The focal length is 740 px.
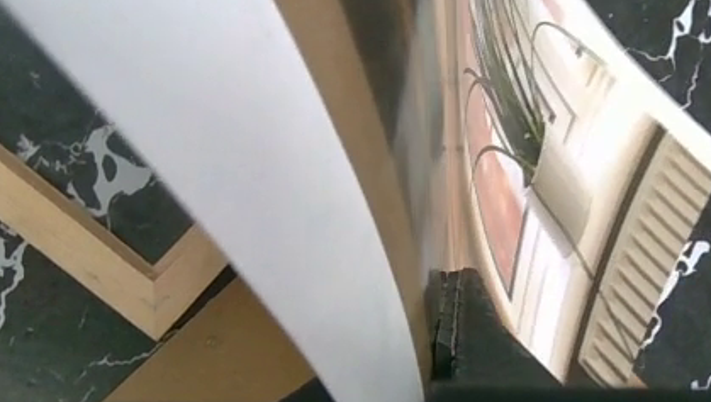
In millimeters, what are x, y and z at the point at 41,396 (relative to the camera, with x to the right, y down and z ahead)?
(-108, 68, 279)

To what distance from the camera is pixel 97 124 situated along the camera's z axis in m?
0.30

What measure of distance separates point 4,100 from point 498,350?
0.25 meters

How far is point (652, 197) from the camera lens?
1.159 feet

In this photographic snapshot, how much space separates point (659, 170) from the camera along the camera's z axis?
1.167ft

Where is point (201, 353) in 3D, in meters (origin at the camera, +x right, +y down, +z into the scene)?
(-0.056, 0.057, 0.289)

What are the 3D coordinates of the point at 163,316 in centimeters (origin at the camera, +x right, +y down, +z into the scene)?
(-6.5, 4.1, 27.3)

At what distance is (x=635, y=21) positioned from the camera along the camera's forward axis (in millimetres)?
365

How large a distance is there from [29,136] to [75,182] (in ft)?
0.07

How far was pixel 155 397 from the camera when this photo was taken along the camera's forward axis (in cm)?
28.3

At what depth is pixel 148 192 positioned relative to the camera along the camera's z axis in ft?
0.98

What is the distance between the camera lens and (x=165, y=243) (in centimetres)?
29.7

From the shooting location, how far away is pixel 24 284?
0.934ft

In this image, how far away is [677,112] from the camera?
0.36 meters
